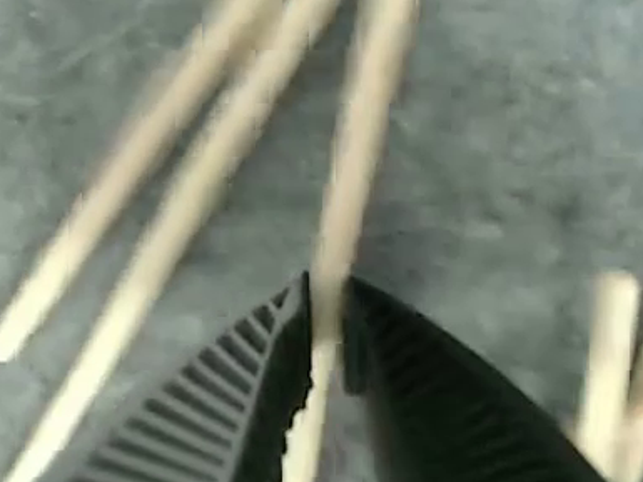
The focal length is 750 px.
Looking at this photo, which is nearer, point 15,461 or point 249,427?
point 249,427

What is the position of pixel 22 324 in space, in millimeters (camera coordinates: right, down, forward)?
(-53, 15, 143)

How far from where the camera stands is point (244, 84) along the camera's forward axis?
0.389 feet

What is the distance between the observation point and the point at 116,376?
14.2 centimetres

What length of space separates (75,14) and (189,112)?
0.077 ft

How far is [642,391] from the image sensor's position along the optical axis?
0.119 meters

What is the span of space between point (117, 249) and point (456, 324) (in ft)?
0.194

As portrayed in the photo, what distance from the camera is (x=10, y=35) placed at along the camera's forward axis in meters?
0.125

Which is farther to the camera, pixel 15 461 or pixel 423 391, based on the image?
pixel 15 461

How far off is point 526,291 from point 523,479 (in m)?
0.039

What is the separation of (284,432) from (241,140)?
0.149 feet

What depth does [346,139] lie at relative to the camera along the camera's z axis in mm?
118

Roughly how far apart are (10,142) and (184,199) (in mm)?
31

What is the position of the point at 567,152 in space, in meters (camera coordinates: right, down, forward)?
(0.037, -0.013, 0.111)

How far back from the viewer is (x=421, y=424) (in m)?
0.097

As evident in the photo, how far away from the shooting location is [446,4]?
108 mm

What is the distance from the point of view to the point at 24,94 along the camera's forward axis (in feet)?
0.421

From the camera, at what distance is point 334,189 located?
121mm

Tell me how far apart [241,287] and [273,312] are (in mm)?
18

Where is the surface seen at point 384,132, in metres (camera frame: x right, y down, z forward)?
(0.010, -0.017, 0.116)
